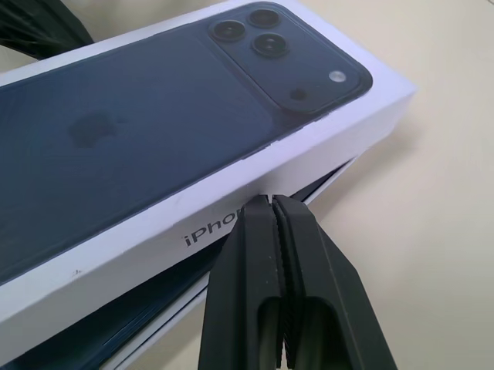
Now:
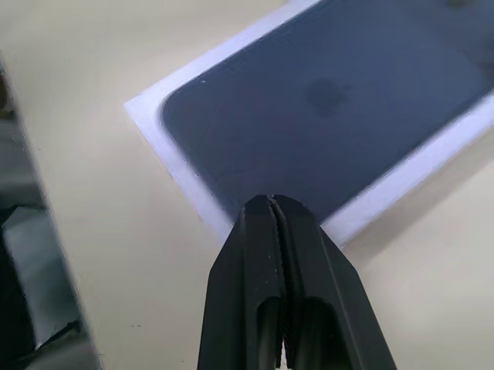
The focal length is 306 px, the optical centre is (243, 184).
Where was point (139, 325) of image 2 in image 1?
out of view
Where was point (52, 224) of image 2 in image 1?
out of view
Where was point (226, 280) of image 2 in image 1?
on the gripper
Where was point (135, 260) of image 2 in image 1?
out of view
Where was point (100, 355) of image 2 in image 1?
out of view
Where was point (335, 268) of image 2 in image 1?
on the gripper
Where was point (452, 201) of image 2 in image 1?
hidden
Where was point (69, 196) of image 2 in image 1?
out of view
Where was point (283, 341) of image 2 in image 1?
on the gripper
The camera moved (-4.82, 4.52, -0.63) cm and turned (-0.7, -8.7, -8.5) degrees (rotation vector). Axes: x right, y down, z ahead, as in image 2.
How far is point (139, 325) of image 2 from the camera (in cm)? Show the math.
Same point in image 1: out of view, so can't triangulate
Estimated depth ≈ 11.5 cm
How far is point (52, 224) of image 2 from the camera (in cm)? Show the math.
Same point in image 1: out of view, so can't triangulate
Estimated depth ≈ 13.8 cm
